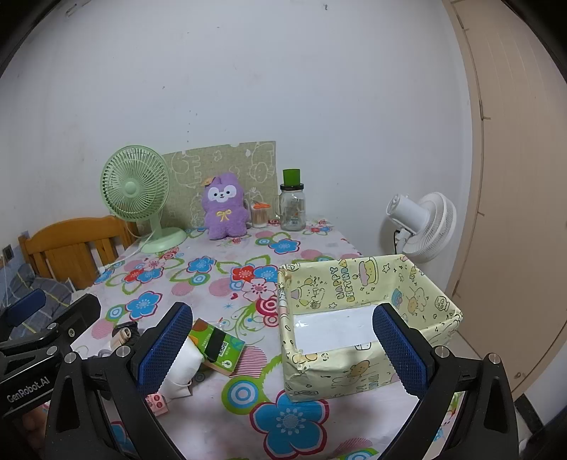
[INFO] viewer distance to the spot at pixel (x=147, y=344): 67 mm
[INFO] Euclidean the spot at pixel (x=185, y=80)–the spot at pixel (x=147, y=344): 815 mm
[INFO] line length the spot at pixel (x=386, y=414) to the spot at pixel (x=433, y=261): 1093 mm
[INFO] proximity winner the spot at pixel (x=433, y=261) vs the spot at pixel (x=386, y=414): The spot at pixel (x=386, y=414)
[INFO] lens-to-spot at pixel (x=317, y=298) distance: 308 mm
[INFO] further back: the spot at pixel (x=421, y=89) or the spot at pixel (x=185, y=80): The spot at pixel (x=421, y=89)
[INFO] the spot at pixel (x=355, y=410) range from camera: 178 mm
